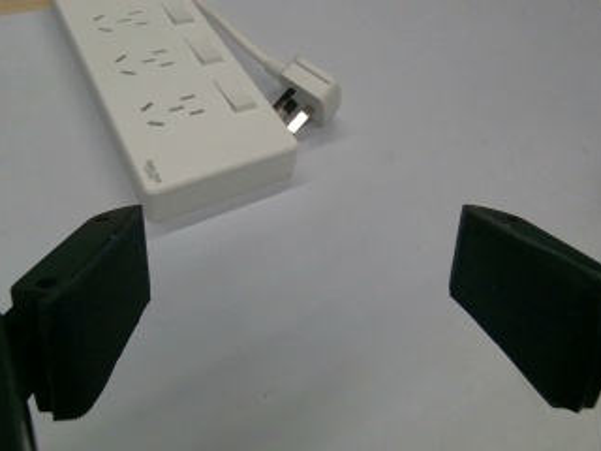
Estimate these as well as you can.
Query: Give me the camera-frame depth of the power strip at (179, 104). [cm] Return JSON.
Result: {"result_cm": 22.2}
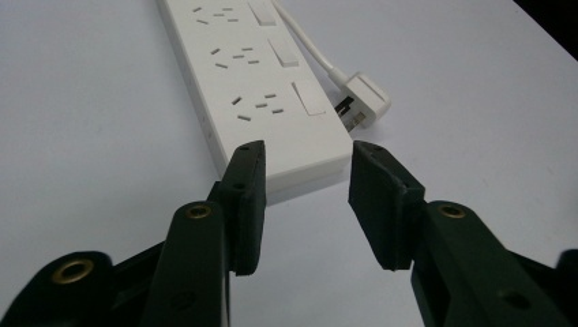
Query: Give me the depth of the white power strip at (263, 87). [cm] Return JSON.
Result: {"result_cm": 20.0}
